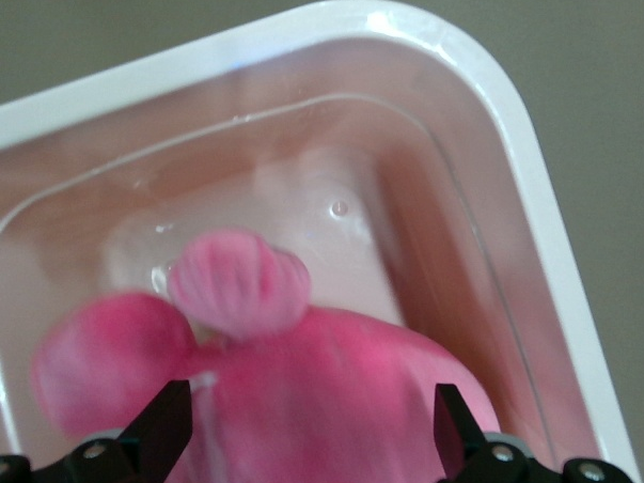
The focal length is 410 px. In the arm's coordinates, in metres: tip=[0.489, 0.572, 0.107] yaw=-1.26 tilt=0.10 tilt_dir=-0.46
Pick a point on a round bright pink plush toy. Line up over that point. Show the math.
Round bright pink plush toy: at (312, 406)
Where the gripper would land: (317, 392)
Error right in the picture ~ -0.002 m
Error up in the picture ~ -0.006 m
Picture right, in the arm's axes = (cos(yaw), sin(yaw)) = (cos(-1.26), sin(-1.26)) = (0.306, -0.952)
Picture up, in the arm's axes = (-sin(yaw), cos(yaw)) = (0.952, 0.306)
Move = error right * picture right + error up * picture up = -0.002 * (0.306, -0.952) + (-0.006) * (0.952, 0.306) = (-0.006, 0.000) m
Target = tip + move = (0.489, 0.572) + (-0.006, 0.000) = (0.483, 0.572) m
Distance to move = sqrt((-0.006)**2 + 0.000**2) = 0.006 m
Lined up before the move (within 0.02 m)? 0.006 < 0.02, so yes
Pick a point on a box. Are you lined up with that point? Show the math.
Box: at (349, 129)
Where the gripper would land: (317, 392)
Error right in the picture ~ 0.023 m
Error up in the picture ~ 0.123 m
Picture right, in the arm's axes = (cos(yaw), sin(yaw)) = (cos(-1.26), sin(-1.26)) = (0.306, -0.952)
Picture up, in the arm's axes = (-sin(yaw), cos(yaw)) = (0.952, 0.306)
Move = error right * picture right + error up * picture up = 0.023 * (0.306, -0.952) + 0.123 * (0.952, 0.306) = (0.124, 0.016) m
Target = tip + move = (0.489, 0.572) + (0.124, 0.016) = (0.613, 0.588) m
Distance to move = sqrt(0.124**2 + 0.016**2) = 0.125 m
Lined up (within 0.02 m)? 0.125 >= 0.02, so no
